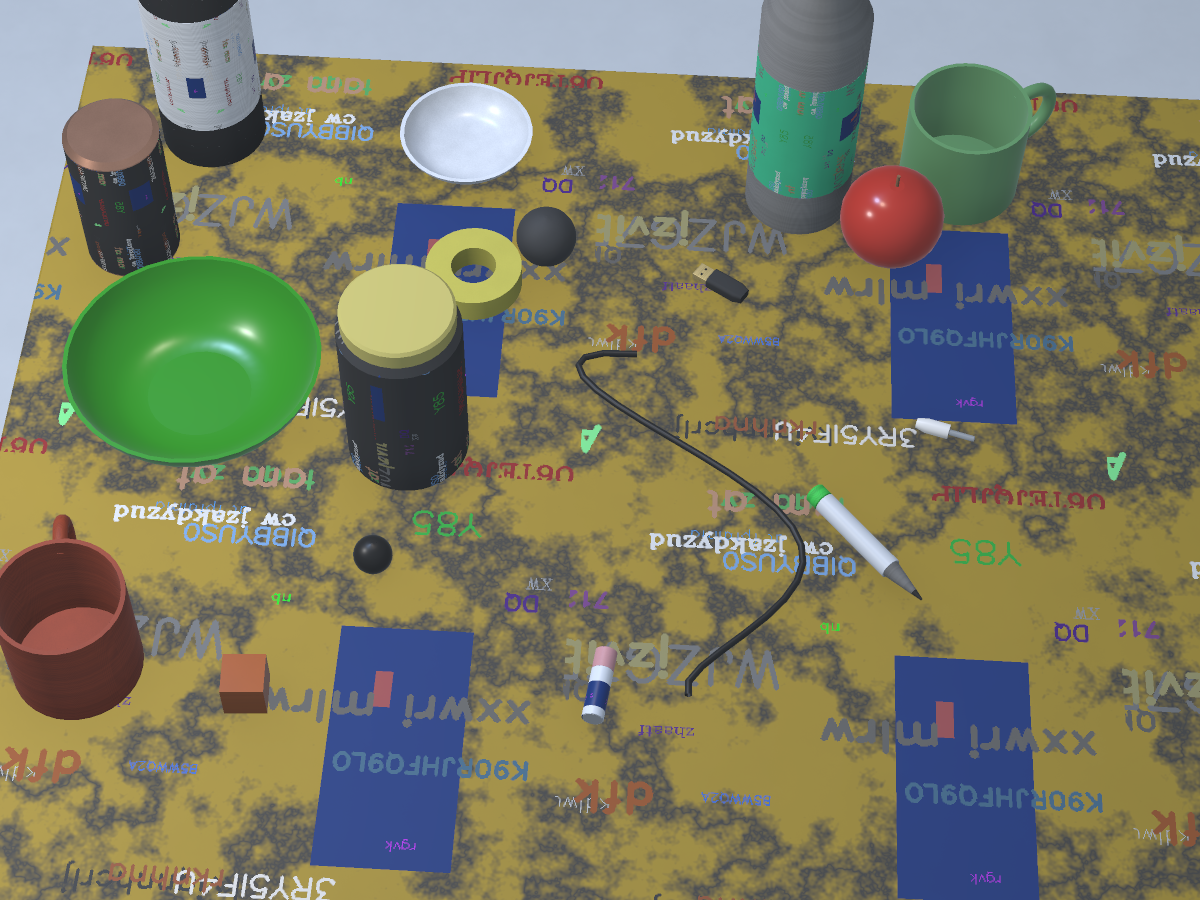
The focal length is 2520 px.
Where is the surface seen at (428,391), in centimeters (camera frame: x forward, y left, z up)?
(160.4, 10.9, 3.7)

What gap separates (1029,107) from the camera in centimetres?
179.5

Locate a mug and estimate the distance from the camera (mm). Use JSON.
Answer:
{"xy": [972, 124], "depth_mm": 1866}

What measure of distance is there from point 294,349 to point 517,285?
16.5cm

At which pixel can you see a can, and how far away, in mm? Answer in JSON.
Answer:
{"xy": [121, 185], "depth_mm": 1713}

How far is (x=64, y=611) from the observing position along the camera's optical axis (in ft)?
5.363

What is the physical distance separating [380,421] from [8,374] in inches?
43.62

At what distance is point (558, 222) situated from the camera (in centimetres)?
177.8

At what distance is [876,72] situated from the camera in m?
2.882

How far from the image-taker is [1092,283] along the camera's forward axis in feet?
5.918

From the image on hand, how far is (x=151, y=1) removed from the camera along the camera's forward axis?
67.95 inches

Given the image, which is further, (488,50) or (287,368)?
(488,50)

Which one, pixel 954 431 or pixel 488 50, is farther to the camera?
pixel 488 50

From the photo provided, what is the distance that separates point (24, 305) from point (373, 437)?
3.742ft

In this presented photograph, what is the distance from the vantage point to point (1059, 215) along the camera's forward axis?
1.840 meters

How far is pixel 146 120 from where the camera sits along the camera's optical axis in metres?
1.720

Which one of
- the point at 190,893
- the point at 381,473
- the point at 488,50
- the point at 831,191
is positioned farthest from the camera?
the point at 488,50

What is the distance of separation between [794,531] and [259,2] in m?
1.481

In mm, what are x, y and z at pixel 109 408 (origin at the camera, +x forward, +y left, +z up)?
(1714, 334, 28)
